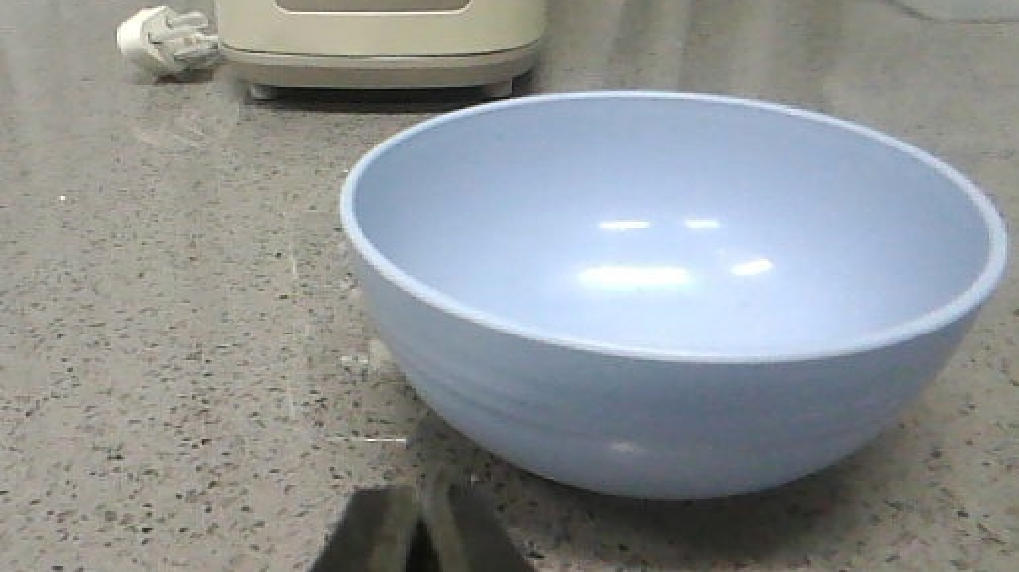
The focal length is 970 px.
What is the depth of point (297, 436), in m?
0.23
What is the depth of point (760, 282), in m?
0.26
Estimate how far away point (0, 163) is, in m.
0.39
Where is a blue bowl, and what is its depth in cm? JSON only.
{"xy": [659, 295], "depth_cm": 26.5}
